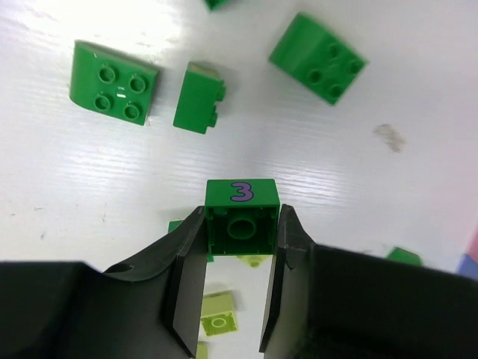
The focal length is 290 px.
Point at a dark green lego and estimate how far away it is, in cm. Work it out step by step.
Location: (309, 52)
Edge pixels: (284, 34), (351, 82)
Size in pixels = √((351 - 284)² + (82 - 34)²) = 82 px
Physical size ≈ 4.8 cm
Depth = focal length · physical size / size in pixels = 290 · 4.8 / 82 = 17.0 cm
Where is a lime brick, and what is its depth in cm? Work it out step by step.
Location: (218, 317)
Edge pixels: (214, 294), (220, 333)
Size in pixels = √((220 - 214)² + (333 - 294)²) = 39 px
Physical size ≈ 3.7 cm
Depth = focal length · physical size / size in pixels = 290 · 3.7 / 39 = 27.5 cm
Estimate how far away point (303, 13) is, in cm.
17.0
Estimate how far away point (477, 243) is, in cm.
27.4
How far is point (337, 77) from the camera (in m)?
0.170
